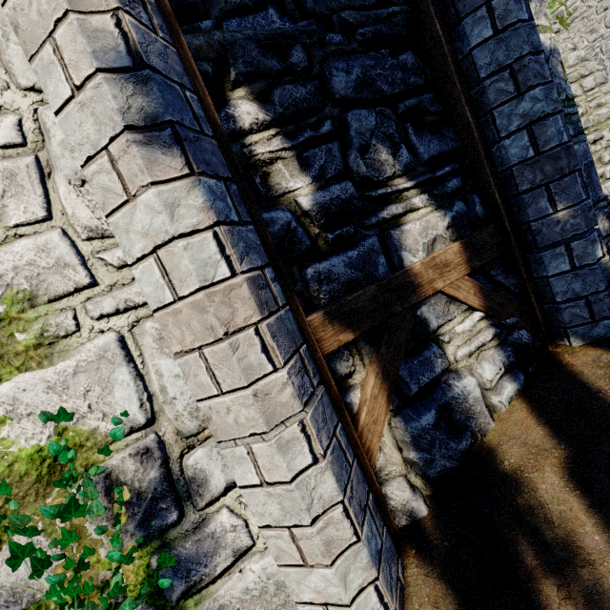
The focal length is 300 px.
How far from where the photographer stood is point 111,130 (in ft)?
4.27

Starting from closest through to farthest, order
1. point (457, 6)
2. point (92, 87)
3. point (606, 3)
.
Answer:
point (92, 87) → point (457, 6) → point (606, 3)

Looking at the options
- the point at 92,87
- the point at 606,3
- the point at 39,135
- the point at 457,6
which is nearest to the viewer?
the point at 92,87

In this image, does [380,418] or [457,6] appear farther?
[457,6]

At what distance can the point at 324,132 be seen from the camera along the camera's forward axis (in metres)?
2.31

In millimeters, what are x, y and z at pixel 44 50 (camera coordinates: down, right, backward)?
(-1094, -1123, -1313)

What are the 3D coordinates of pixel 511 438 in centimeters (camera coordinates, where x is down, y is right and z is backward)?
(101, 155, -230)

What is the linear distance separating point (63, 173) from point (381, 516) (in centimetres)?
287

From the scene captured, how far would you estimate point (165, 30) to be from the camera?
1.56 meters

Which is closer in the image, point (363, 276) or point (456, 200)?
point (363, 276)

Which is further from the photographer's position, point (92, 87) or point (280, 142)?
point (280, 142)

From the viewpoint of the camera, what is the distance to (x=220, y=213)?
4.75 ft

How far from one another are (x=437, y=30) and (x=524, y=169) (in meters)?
1.36

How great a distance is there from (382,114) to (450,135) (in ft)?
2.27

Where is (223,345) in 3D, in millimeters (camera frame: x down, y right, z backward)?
(184, -371, -1388)

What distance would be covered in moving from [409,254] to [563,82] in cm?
327

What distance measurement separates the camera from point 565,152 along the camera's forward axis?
97.1 inches

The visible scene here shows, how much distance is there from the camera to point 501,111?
2.48 m

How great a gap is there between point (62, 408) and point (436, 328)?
94.4 inches

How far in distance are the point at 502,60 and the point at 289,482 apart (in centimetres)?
335

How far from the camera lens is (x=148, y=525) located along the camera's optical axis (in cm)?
175

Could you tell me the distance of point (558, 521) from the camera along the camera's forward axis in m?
1.74

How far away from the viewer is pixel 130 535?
1716mm
